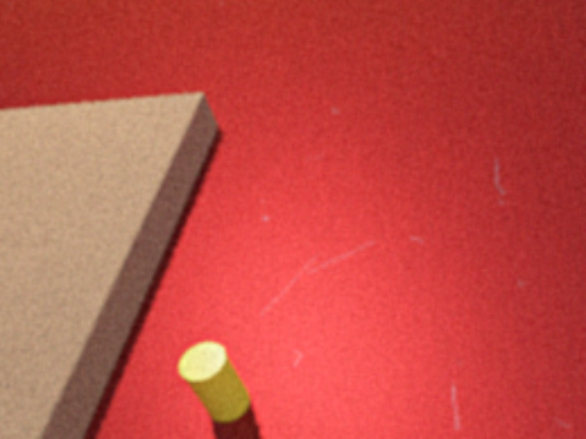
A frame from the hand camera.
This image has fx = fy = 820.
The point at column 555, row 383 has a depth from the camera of 28 cm.
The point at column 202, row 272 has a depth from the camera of 38 cm.
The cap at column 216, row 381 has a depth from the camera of 30 cm.
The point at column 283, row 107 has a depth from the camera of 46 cm.
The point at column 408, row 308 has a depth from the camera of 33 cm.
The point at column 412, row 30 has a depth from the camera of 49 cm.
